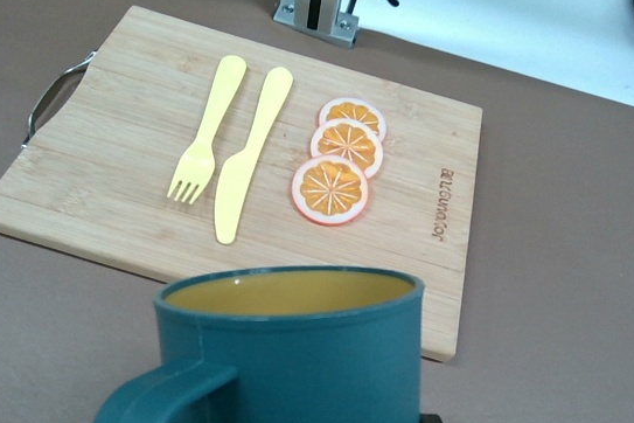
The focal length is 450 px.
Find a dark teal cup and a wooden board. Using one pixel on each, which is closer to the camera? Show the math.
Dark teal cup: pixel (281, 393), depth ~ 10.2 cm
Wooden board: pixel (82, 192), depth ~ 30.9 cm
Compare the depths: 10.2 < 30.9
Answer: dark teal cup
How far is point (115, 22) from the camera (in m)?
0.409
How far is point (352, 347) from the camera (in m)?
0.104
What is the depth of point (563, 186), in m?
0.397
